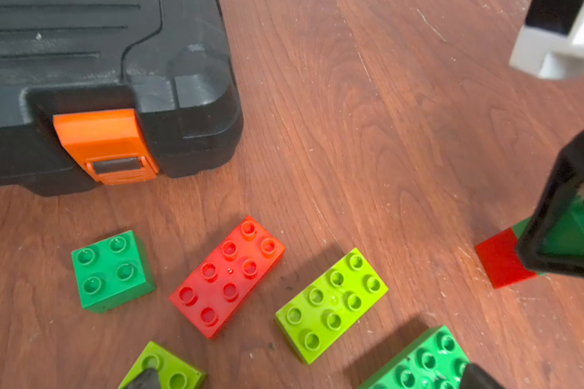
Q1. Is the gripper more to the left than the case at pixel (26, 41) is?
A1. No.

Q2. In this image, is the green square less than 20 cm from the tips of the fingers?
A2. Yes.

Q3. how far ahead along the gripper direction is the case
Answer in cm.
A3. Roughly 10.5 cm.

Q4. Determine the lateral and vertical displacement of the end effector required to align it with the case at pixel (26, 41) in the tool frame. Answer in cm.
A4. 14.1 cm to the left; 8.7 cm up.

